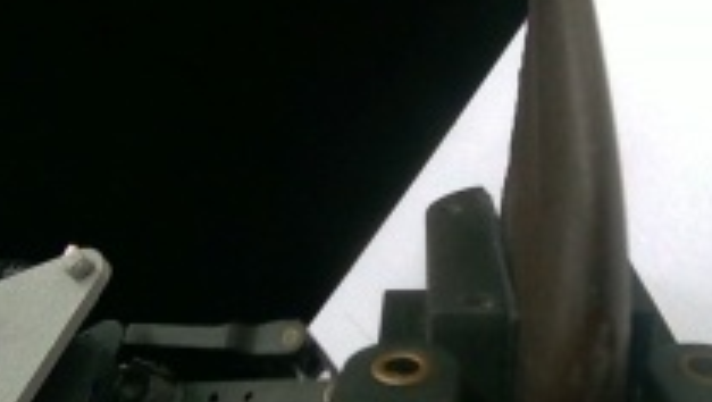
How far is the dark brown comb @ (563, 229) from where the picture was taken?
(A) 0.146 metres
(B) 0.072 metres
B
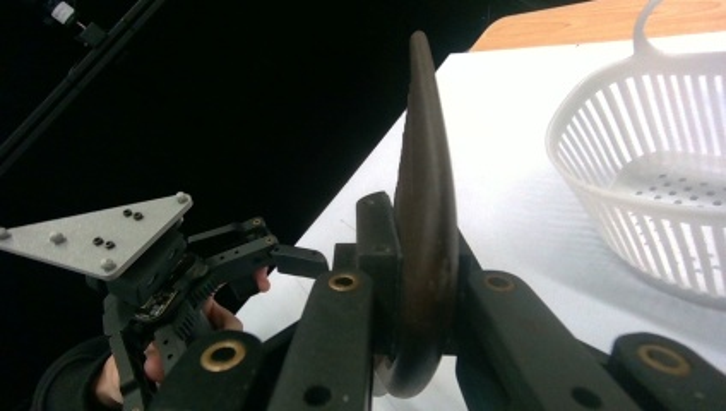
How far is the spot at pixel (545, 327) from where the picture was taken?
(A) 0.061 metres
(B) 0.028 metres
A
